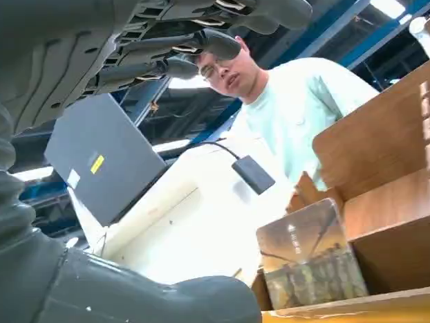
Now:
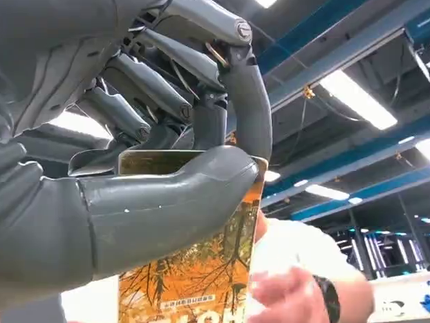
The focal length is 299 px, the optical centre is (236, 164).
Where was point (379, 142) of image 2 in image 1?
[334, 10]
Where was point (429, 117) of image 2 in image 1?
out of view
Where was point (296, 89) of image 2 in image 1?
out of view
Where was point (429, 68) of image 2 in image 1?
out of view
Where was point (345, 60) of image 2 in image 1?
out of view
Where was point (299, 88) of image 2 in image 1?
out of view
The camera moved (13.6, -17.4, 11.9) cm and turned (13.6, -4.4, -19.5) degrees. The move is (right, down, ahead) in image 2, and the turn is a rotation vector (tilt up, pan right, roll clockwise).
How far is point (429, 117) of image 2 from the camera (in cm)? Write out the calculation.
Match in image 1: out of view, so can't triangulate
Depth ~ 317.5 cm
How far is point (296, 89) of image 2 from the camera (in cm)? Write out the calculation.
Match in image 1: out of view, so can't triangulate
Depth ~ 228.6 cm
